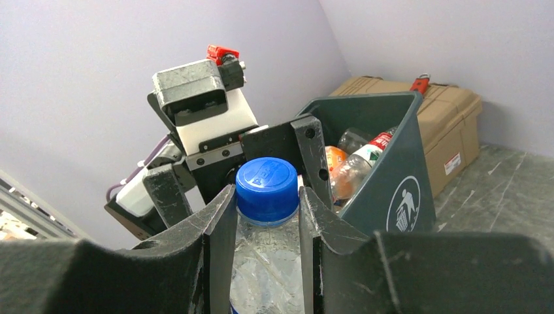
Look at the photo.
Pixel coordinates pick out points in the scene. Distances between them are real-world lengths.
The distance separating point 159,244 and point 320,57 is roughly 1004 mm.
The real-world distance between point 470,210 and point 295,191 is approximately 679 mm.
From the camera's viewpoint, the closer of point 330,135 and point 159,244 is point 159,244.
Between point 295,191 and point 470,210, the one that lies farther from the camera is point 470,210.
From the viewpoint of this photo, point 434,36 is 695 mm away.
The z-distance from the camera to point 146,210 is 486 mm.
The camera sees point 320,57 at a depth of 991 mm.
